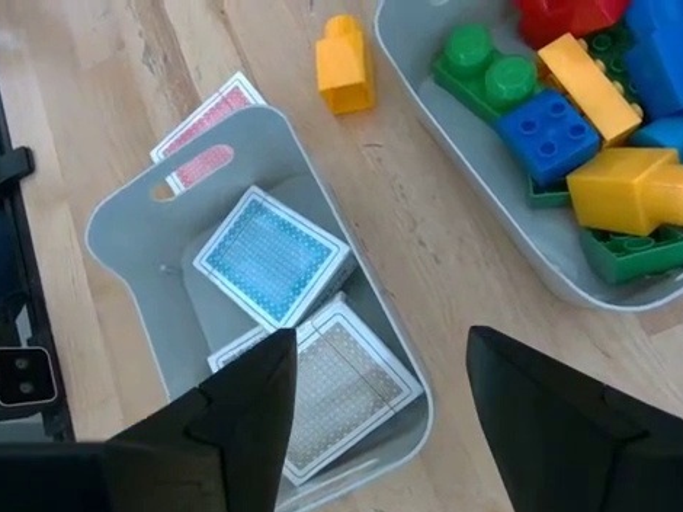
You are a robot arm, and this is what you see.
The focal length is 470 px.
(1) is the white card at (340, 381) close enough for the fingertips if they can only reach 10cm?
[A] No
[B] Yes
Solution: A
(2) Which way, up or down in the image, would the white card at (340, 381) have to slide to end up at the teal card at (272, 259)?
[A] up
[B] down
Solution: A
(3) Pick left or right: where is the gripper relative to the teal card at (272, 259) in the picture?
[A] right
[B] left
Solution: A
